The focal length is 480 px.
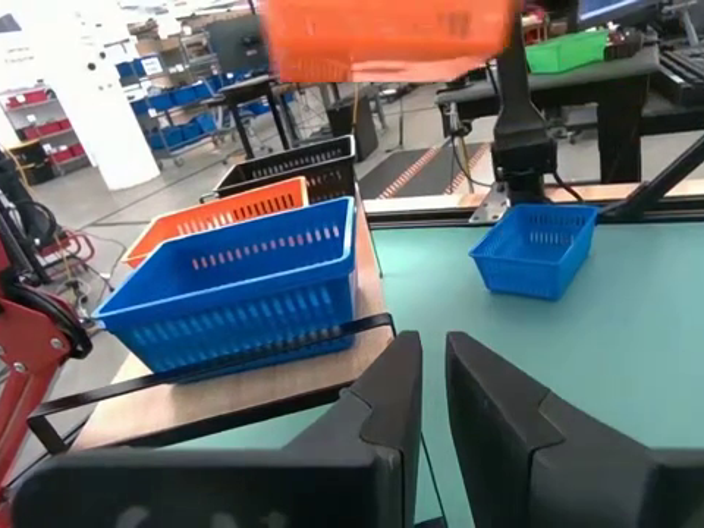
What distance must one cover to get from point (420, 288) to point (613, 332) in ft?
0.804

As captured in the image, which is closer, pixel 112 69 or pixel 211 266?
pixel 211 266

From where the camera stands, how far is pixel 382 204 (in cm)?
91.8

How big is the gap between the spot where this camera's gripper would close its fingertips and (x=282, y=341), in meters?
0.170

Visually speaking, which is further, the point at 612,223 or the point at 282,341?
the point at 612,223

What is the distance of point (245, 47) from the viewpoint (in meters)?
3.964

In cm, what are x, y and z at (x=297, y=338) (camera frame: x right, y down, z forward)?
(-3.0, 4.1, 26.6)

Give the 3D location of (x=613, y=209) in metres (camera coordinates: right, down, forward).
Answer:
(0.359, -0.075, 0.623)

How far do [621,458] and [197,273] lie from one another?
14.04 inches

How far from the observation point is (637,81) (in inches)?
34.81

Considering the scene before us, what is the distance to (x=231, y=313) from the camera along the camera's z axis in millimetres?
259

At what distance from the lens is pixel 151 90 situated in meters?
4.560

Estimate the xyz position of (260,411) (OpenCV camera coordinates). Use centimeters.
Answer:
(-4.9, 7.9, 26.0)

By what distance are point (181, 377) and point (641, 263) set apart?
513 mm

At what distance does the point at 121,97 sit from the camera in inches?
173.26

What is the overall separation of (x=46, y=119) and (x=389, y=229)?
4775mm

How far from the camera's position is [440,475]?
0.365 meters

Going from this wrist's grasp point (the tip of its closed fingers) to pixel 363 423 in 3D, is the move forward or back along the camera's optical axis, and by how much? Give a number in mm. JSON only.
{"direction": "back", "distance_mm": 44}

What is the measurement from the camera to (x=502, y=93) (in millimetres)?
628

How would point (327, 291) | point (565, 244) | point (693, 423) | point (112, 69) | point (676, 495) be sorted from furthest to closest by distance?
1. point (112, 69)
2. point (565, 244)
3. point (693, 423)
4. point (327, 291)
5. point (676, 495)

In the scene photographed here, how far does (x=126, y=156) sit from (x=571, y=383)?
15.909 feet

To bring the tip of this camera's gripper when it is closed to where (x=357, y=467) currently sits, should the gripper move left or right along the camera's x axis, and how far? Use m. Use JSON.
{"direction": "left", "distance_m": 0.019}

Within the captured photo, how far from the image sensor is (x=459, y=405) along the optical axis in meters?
0.086

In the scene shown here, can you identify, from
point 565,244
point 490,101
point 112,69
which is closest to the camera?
point 565,244

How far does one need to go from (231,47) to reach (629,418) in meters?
4.214

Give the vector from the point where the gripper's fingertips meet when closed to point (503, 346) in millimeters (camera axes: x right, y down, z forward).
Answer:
(137, 65, 368)

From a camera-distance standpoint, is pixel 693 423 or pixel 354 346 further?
pixel 693 423
